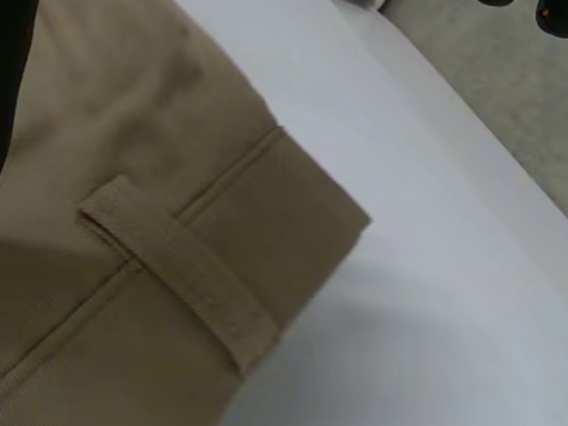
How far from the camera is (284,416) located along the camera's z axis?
0.172m

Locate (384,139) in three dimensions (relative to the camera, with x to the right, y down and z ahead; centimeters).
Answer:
(6.5, -4.8, 38.9)

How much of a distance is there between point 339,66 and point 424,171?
11.3cm

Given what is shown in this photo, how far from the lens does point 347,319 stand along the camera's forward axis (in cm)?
22.1

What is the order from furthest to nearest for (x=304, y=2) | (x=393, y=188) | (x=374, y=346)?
1. (x=304, y=2)
2. (x=393, y=188)
3. (x=374, y=346)

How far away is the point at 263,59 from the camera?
0.366m

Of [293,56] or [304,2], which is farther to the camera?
[304,2]

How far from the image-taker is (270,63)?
367 mm

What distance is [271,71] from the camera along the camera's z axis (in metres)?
0.360

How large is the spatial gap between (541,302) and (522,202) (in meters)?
0.173

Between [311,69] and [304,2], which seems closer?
[311,69]

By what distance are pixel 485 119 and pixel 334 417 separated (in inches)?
21.58

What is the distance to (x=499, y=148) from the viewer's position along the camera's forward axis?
613 mm

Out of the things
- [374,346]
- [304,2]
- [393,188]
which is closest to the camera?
[374,346]

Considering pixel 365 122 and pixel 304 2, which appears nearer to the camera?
pixel 365 122

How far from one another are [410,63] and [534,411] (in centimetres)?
48.4

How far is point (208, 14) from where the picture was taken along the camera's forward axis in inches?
14.44

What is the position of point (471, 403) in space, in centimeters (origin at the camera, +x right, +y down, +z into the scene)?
(7.0, 7.1, 22.7)

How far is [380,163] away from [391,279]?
10.9 centimetres

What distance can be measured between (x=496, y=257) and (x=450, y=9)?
48.3cm

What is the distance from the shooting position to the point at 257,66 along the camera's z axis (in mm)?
349

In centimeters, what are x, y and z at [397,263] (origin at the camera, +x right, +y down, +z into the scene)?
(5.2, 2.3, 27.4)

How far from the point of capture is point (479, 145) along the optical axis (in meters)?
0.559
